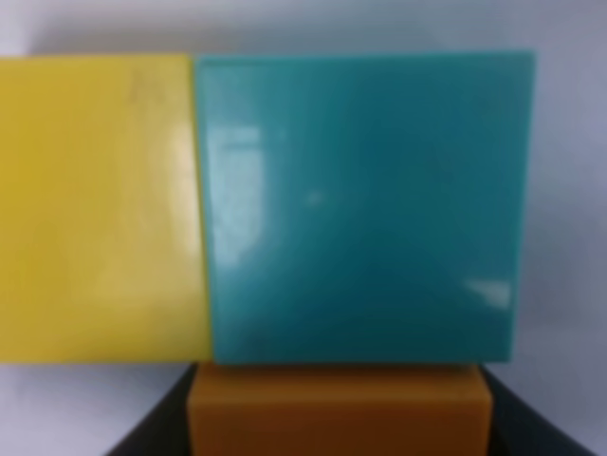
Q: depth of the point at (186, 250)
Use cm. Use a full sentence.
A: The point at (186, 250) is at a depth of 8.7 cm.
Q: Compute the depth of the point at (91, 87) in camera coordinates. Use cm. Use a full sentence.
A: Measured from the camera, the point at (91, 87) is 8.3 cm away.
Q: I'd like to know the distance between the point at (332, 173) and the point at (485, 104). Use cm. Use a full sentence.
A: The distance of the point at (332, 173) from the point at (485, 104) is about 2.2 cm.
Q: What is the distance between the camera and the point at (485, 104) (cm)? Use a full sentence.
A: In this image, the depth of the point at (485, 104) is roughly 7.7 cm.
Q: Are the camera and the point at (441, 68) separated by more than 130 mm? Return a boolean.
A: false
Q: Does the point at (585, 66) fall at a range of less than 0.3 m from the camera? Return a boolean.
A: true
